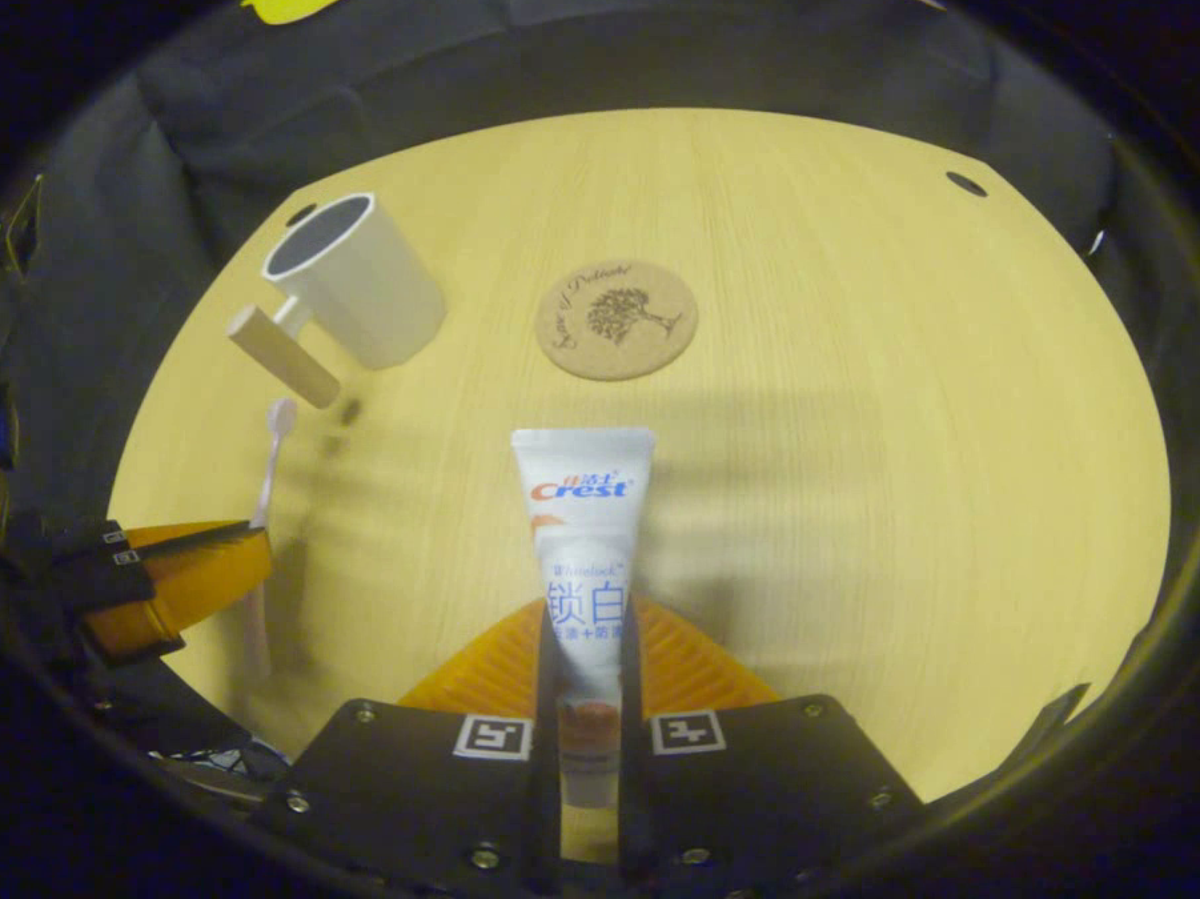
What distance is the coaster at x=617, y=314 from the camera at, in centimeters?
Approx. 22 centimeters

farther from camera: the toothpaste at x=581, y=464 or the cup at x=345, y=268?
The cup

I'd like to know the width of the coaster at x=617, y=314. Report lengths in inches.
Approx. 3 inches

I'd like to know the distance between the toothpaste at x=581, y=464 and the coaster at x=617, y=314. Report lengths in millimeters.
Approx. 124 millimeters

